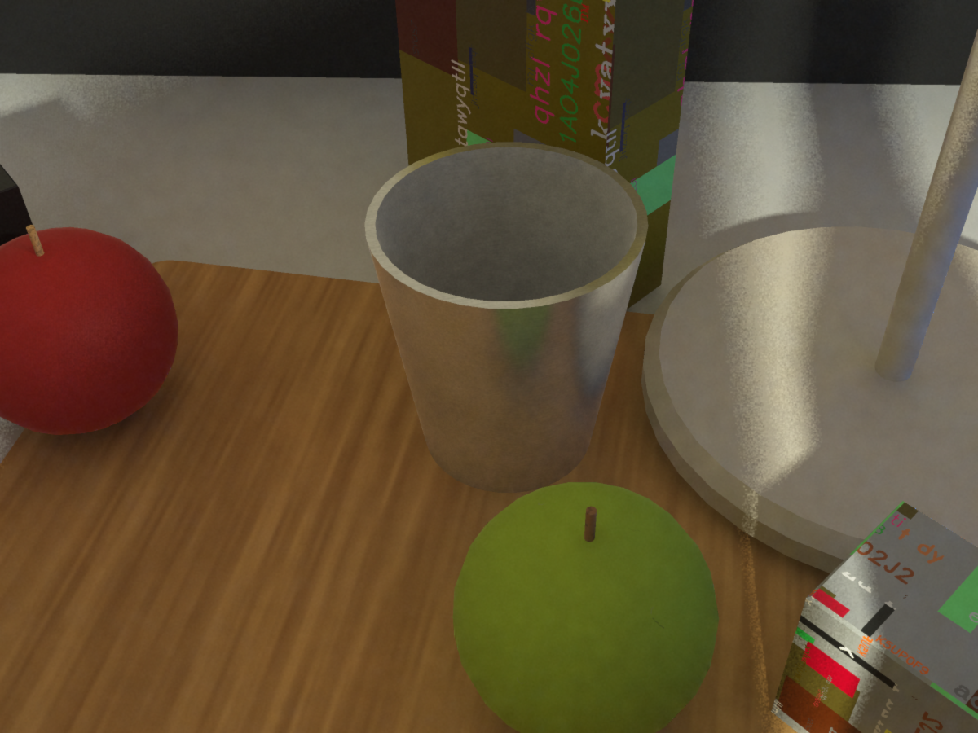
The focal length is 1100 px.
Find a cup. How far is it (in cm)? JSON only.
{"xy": [507, 358], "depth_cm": 30.0}
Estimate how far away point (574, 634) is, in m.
0.250
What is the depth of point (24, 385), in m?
0.335
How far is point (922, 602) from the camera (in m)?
0.256
